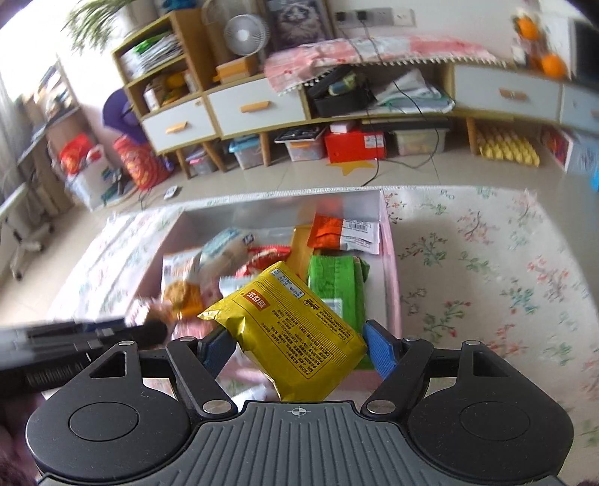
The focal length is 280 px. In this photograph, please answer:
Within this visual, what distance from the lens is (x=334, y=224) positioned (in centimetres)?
29.5

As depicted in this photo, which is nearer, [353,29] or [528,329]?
[528,329]

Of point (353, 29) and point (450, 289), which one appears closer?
point (450, 289)

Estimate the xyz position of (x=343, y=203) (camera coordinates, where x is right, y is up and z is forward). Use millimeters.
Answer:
(47, 60, 301)

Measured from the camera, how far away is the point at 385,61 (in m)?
0.713

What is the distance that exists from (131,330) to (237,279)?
0.314 ft

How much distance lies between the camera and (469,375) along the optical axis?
0.062 meters

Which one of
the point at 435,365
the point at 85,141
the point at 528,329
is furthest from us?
the point at 85,141

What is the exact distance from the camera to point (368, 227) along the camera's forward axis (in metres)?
0.295

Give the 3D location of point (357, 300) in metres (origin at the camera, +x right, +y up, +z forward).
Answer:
(0.042, -0.031, 0.200)

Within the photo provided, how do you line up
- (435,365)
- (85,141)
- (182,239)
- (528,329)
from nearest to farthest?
(435,365)
(528,329)
(182,239)
(85,141)

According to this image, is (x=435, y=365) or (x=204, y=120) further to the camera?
(x=204, y=120)

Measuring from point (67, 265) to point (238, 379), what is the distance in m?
1.562

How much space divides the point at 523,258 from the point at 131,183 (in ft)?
5.958

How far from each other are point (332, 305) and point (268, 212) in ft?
0.543

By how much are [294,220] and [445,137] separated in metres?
0.981

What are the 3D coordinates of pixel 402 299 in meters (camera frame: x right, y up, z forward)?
(0.091, -0.037, 0.237)

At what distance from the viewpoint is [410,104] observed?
30.77 inches

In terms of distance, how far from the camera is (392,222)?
12.09 inches

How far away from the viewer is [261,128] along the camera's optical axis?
1000 mm

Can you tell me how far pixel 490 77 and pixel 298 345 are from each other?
3.397 ft

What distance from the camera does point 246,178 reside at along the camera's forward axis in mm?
1142

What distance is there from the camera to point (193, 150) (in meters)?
1.176
